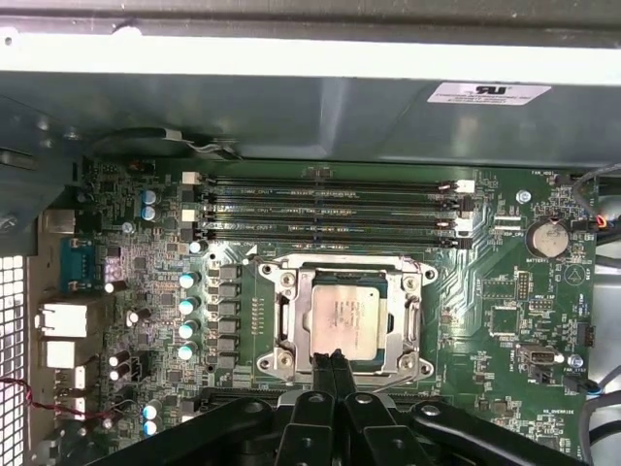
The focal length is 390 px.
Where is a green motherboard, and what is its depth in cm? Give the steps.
Location: (490, 247)
Endpoints: (114, 290), (589, 314)
Apparent size = √((589 - 114)² + (314 - 290)²) = 476 px
True size ≈ 27.9 cm
Depth = focal length · true size / apparent size = 390 · 27.9 / 476 = 22.9 cm
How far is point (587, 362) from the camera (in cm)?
22.5
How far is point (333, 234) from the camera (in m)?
0.224
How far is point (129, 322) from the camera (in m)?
0.226
